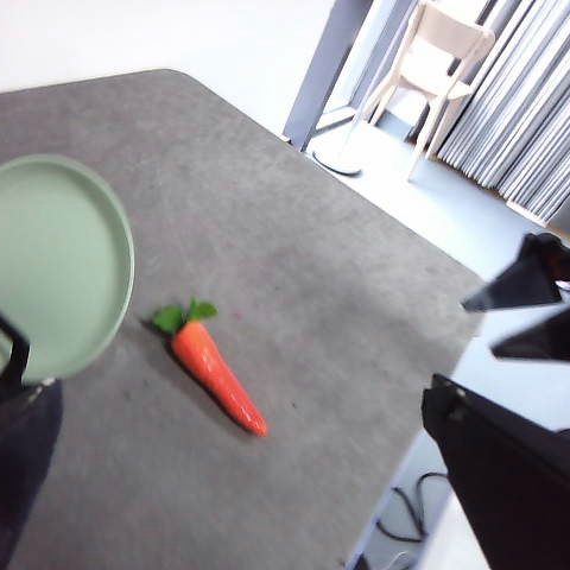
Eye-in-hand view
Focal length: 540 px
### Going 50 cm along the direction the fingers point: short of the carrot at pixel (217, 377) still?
no

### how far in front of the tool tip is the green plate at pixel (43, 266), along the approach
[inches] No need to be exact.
Close to 15 in.

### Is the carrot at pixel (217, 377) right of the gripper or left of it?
Hmm, left.

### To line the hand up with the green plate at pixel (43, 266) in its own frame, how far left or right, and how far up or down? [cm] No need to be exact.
Shift 19 cm to the left and 9 cm down.

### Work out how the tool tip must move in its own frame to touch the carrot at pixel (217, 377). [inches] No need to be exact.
In the end effector's own frame, reaching the carrot at pixel (217, 377) takes a move of 1 in to the left, 8 in down and 14 in forward.

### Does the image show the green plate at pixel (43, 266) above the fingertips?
Yes.

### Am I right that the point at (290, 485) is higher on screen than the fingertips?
No.

